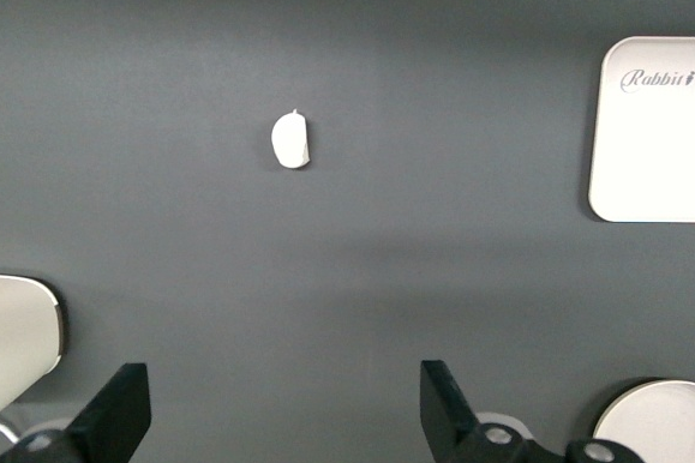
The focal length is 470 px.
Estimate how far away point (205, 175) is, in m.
0.58
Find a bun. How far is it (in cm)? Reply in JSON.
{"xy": [291, 139], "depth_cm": 54.6}
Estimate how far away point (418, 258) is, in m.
0.60
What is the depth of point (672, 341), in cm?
61.4
